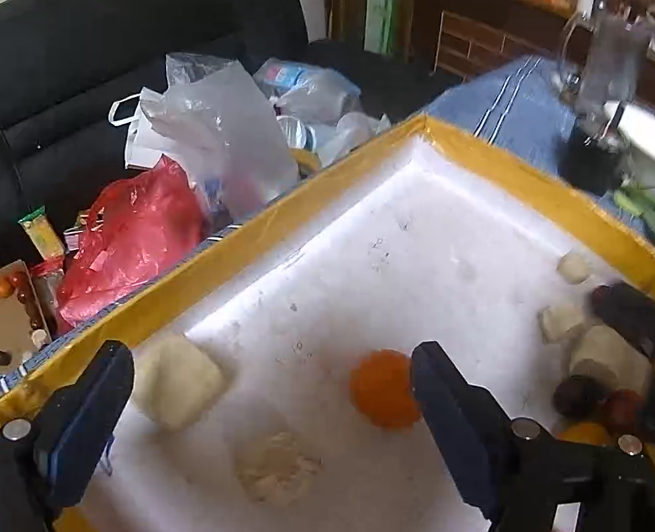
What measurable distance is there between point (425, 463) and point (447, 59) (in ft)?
3.589

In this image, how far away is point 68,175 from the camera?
64.2 cm

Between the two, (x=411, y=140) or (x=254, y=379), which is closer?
(x=254, y=379)

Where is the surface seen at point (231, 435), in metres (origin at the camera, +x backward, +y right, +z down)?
(-0.157, -0.038, 0.072)

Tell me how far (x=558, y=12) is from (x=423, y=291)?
0.878 meters

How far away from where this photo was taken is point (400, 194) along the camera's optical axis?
10.81 inches

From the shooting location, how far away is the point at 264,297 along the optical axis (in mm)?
204

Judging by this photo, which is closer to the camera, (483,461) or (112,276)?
(483,461)

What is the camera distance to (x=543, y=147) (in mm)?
359

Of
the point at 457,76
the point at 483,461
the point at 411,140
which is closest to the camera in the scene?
the point at 483,461

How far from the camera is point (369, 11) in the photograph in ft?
3.914

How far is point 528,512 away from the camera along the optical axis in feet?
0.183

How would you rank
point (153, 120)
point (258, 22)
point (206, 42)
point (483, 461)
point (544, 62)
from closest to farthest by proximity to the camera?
1. point (483, 461)
2. point (153, 120)
3. point (544, 62)
4. point (206, 42)
5. point (258, 22)

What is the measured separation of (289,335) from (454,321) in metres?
0.088

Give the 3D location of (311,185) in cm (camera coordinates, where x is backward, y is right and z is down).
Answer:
(-20.5, -0.8, -4.1)

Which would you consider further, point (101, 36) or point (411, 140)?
point (101, 36)

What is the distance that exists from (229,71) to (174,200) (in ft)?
0.817

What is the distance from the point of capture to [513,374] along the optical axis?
19.4 cm

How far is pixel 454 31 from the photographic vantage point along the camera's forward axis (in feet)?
3.032

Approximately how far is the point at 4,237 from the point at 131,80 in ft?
1.346

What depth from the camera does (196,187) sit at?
0.553 metres

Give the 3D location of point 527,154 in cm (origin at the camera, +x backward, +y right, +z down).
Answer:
(-34.8, 19.5, -10.1)

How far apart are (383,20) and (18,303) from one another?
4.323 feet
